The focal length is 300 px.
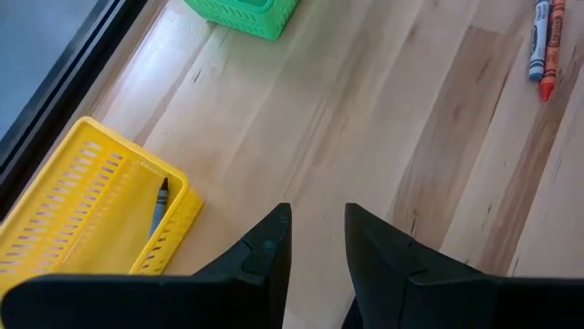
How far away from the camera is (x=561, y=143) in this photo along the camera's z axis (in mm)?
216

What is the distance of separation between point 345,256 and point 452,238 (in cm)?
7.8

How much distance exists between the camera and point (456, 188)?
220mm

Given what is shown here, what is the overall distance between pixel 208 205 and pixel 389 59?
0.656 ft

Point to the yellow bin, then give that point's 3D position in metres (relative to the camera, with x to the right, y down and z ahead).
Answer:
[82,210], at (-0.183, 0.038, 0.254)

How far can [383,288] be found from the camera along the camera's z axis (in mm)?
70

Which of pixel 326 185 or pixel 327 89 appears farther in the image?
pixel 327 89

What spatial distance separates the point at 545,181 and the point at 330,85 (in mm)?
177

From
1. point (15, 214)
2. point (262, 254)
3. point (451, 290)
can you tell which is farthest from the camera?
point (15, 214)

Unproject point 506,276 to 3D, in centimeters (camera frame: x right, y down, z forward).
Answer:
(14.6, 7.5, 20.0)

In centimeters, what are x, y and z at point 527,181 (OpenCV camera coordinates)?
(17.1, 1.0, 21.3)

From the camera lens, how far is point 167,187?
25.5 centimetres

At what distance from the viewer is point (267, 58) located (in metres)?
0.279

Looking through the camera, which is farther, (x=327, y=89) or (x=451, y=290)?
(x=327, y=89)

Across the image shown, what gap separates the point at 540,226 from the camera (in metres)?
0.204

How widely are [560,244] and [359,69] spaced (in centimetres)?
19.5

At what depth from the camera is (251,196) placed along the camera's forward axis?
24.6cm

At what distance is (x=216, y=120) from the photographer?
0.271 m
